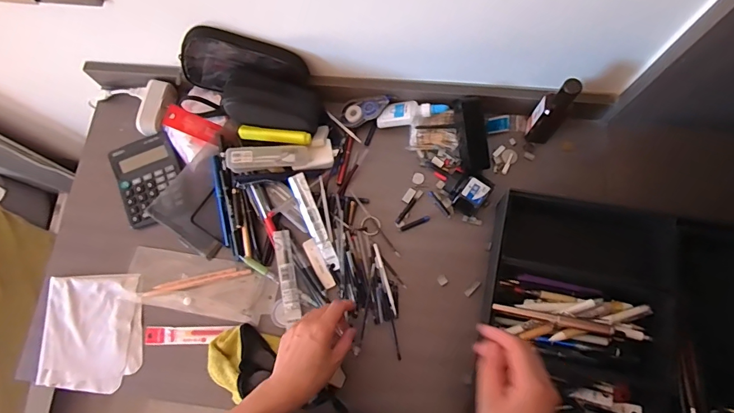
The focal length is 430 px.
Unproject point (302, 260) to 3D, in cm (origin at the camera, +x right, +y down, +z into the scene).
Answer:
(-9.7, 8.0, 63.1)

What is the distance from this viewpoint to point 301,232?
2.113 feet

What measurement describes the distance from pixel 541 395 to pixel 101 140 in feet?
2.419

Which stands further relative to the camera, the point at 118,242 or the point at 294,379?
the point at 118,242

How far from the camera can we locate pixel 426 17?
2.011 ft

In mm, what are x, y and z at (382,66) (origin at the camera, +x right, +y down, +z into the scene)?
(23, -216, 655)

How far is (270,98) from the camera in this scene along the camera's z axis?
591mm

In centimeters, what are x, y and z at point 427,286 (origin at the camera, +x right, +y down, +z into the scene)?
(8.7, 11.5, 62.1)

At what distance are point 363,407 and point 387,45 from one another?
52.1 centimetres

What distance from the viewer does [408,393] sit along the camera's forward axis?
0.589 meters

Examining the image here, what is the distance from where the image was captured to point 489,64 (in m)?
0.627

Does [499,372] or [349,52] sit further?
[349,52]

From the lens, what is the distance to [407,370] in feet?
1.958

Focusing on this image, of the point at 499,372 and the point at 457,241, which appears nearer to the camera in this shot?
the point at 499,372

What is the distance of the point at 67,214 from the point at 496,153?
0.712 meters

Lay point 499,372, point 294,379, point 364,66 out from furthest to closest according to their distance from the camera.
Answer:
point 364,66 → point 294,379 → point 499,372

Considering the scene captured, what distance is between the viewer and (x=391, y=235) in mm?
642

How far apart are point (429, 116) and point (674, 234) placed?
0.352 meters

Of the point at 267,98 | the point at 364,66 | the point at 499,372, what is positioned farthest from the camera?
the point at 364,66

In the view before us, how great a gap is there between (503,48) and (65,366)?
2.582 feet

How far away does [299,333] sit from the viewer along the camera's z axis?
514mm

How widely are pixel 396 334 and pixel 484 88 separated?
38.3 cm

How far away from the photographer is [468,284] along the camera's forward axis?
0.617 metres
